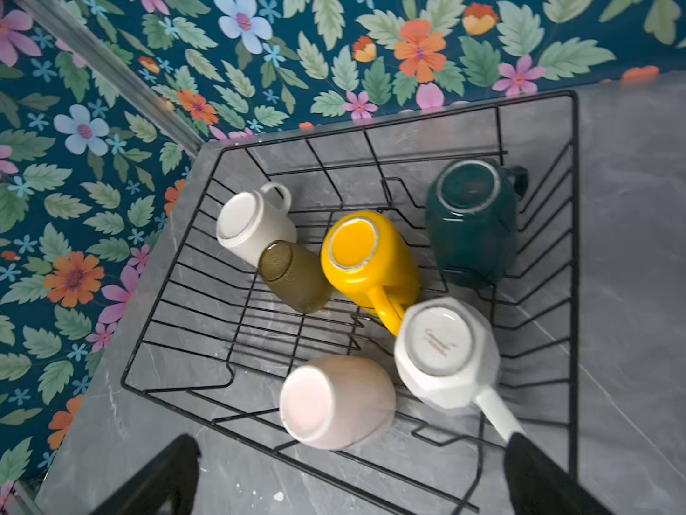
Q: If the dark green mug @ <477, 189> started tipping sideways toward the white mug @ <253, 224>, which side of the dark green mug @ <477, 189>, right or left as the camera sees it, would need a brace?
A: left
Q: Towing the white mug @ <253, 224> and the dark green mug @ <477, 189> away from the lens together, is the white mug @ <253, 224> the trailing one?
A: no
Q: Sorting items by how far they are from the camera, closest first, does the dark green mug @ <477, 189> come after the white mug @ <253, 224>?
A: no
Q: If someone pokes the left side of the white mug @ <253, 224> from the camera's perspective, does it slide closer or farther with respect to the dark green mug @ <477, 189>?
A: closer
